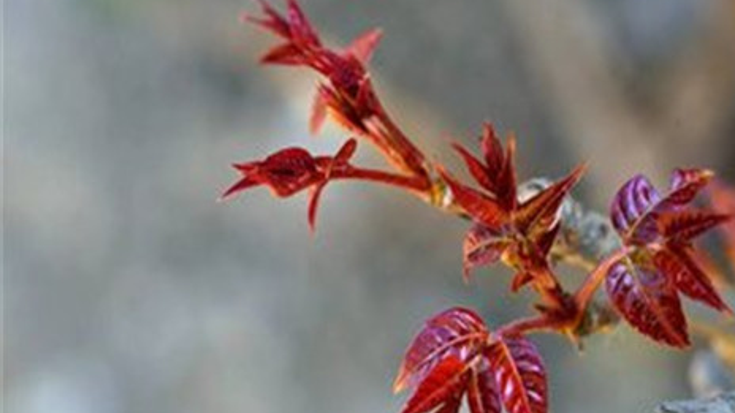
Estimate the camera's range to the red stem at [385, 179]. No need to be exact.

Approx. 31 cm.

